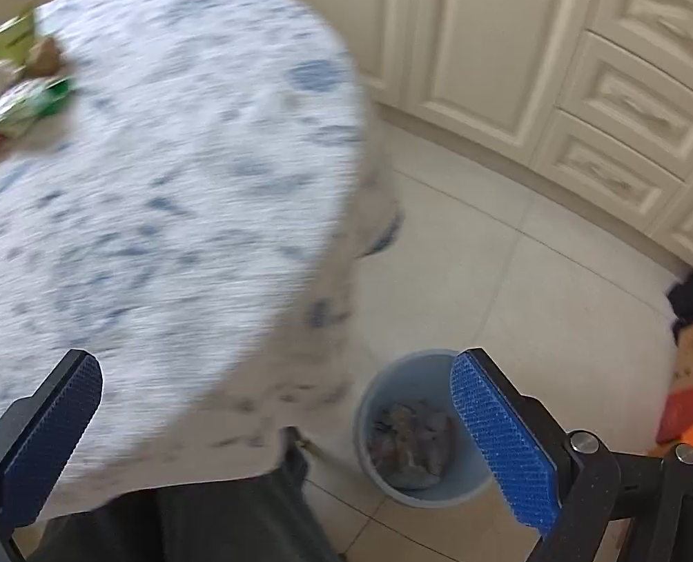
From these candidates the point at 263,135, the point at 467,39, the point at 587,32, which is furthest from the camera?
the point at 467,39

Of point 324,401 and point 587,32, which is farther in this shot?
point 587,32

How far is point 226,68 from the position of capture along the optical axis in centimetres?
27.3

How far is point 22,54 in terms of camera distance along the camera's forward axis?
10.45 inches

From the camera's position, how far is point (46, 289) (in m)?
0.185

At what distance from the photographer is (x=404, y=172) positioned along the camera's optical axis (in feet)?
3.778

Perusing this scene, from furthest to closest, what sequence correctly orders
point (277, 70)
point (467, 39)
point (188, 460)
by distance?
point (467, 39) > point (277, 70) > point (188, 460)

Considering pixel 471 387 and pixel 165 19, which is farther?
pixel 165 19

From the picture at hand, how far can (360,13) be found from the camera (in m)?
0.943

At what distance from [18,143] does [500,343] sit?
3.122 ft

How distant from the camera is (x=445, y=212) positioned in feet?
3.590

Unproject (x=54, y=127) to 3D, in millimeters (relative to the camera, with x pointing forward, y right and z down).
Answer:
(243, -210, -109)

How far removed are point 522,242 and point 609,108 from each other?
41.6cm

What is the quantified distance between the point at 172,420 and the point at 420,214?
0.989 meters

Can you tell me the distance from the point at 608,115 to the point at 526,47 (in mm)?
252

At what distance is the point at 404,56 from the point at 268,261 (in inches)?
39.26

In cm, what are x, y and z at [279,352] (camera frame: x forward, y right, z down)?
(19.4, -3.0, 3.3)

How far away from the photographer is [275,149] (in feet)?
0.767

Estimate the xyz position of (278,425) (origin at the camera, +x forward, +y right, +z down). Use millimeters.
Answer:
(232, -36, 83)

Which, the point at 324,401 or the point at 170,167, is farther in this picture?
the point at 324,401

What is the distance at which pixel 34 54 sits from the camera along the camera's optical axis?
10.17 inches

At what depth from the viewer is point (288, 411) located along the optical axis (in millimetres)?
249

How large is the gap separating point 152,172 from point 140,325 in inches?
3.81
